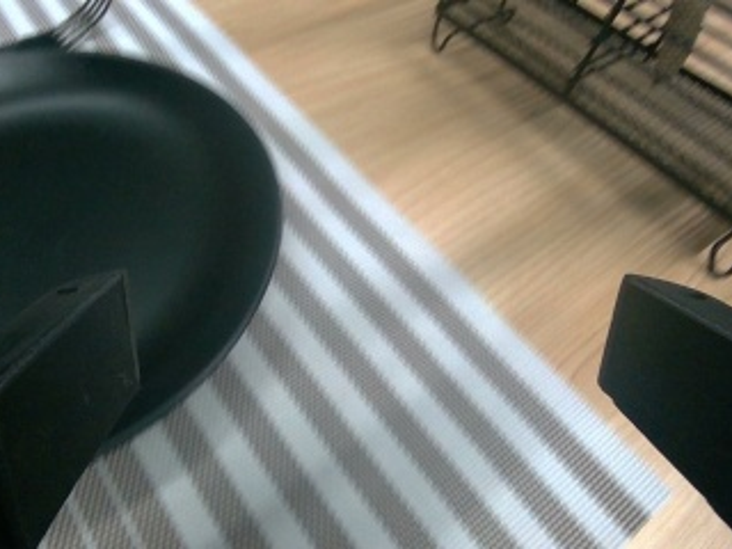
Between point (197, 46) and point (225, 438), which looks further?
point (197, 46)

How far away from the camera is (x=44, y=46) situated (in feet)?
0.902

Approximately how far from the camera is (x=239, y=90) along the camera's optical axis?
27.7 centimetres

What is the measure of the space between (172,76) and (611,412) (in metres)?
0.247

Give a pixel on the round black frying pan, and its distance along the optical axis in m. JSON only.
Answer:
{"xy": [42, 195], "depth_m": 0.213}

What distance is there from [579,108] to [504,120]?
0.046 meters

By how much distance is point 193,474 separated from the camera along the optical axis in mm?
168

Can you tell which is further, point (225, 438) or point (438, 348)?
point (438, 348)

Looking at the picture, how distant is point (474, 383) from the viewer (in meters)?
0.202

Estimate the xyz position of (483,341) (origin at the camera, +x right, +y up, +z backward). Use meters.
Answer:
(0.048, -0.028, -0.212)

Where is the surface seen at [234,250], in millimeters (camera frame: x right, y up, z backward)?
(-54, 10, -199)

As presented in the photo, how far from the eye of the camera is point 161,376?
0.543 feet

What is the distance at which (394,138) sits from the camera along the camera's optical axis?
0.272m

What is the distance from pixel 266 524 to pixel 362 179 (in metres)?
0.162

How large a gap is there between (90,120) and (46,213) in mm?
57

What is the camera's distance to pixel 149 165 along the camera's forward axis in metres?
0.227

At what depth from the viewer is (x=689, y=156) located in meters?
0.283

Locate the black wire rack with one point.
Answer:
(639, 92)

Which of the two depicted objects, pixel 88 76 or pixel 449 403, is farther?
pixel 88 76
